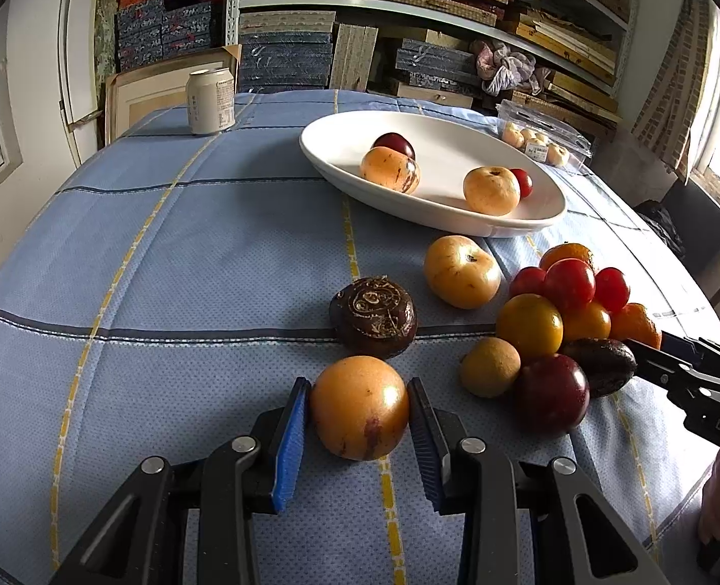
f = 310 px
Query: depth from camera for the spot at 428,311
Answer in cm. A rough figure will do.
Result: 17 cm
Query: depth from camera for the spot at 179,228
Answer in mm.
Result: 199 mm
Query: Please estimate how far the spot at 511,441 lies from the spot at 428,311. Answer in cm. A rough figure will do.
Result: 8 cm
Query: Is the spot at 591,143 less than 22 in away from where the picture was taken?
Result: No
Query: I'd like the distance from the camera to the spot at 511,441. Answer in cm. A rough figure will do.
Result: 12 cm
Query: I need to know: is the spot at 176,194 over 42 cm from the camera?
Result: No
